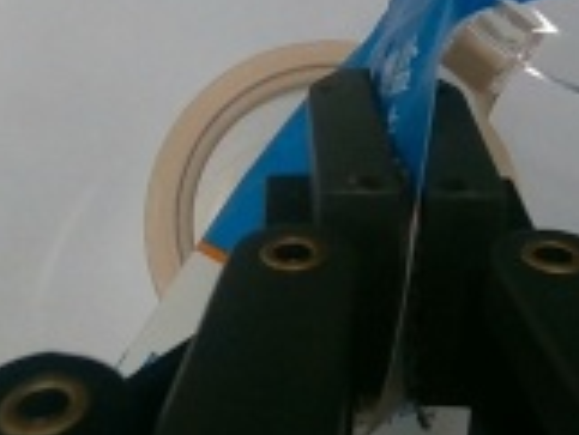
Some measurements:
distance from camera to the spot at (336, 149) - 0.094 meters
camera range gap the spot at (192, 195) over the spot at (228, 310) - 0.090 meters
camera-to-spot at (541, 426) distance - 0.067 meters
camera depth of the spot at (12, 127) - 0.256 meters
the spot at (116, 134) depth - 0.258 meters
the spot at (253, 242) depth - 0.082 meters
